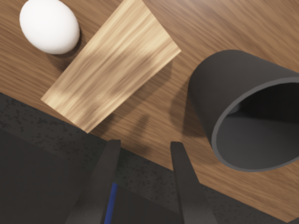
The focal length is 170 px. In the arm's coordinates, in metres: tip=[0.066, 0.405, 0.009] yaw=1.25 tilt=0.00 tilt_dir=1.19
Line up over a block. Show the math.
Block: at (112, 65)
Where the gripper would land: (147, 90)
Offset right in the picture ≈ -0.027 m
Offset up in the picture ≈ 0.035 m
Picture right, in the arm's axes = (cos(yaw), sin(yaw)) = (cos(1.25), sin(1.25)) = (0.315, 0.949)
Picture up, in the arm's axes = (-sin(yaw), cos(yaw)) = (-0.949, 0.315)
Move = offset right × picture right + offset up × picture up = -0.027 × (0.315, 0.949) + 0.035 × (-0.949, 0.315) = (-0.042, -0.015) m
New position = tip + move = (0.066, 0.405) + (-0.042, -0.015) = (0.024, 0.390) m
Length of the move = √((-0.042)² + (-0.015)²) = 0.045 m
Already lined up (within 0.02 m)? 0.045 ≥ 0.02, so no
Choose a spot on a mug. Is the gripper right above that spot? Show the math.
Mug: at (255, 118)
Where the gripper would land: (147, 90)
Offset right in the picture ≈ 0.107 m
Offset up in the picture ≈ -0.014 m
Picture right, in the arm's axes = (cos(yaw), sin(yaw)) = (cos(1.25), sin(1.25)) = (0.315, 0.949)
Picture up, in the arm's axes = (-sin(yaw), cos(yaw)) = (-0.949, 0.315)
Move = offset right × picture right + offset up × picture up = 0.107 × (0.315, 0.949) + (-0.014) × (-0.949, 0.315) = (0.047, 0.097) m
New position = tip + move = (0.066, 0.405) + (0.047, 0.097) = (0.113, 0.502) m
Length of the move = √(0.047² + 0.097²) = 0.108 m
Lined up (within 0.02 m)? 0.108 ≥ 0.02, so no
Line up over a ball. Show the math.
Ball: at (49, 26)
Where the gripper would land: (147, 90)
Offset right in the picture ≈ -0.069 m
Offset up in the picture ≈ 0.060 m
Picture right, in the arm's axes = (cos(yaw), sin(yaw)) = (cos(1.25), sin(1.25)) = (0.315, 0.949)
Picture up, in the arm's axes = (-sin(yaw), cos(yaw)) = (-0.949, 0.315)
Move = offset right × picture right + offset up × picture up = -0.069 × (0.315, 0.949) + 0.060 × (-0.949, 0.315) = (-0.079, -0.047) m
New position = tip + move = (0.066, 0.405) + (-0.079, -0.047) = (-0.013, 0.358) m
Length of the move = √((-0.079)² + (-0.047)²) = 0.092 m
Already lined up (within 0.02 m)? 0.092 ≥ 0.02, so no
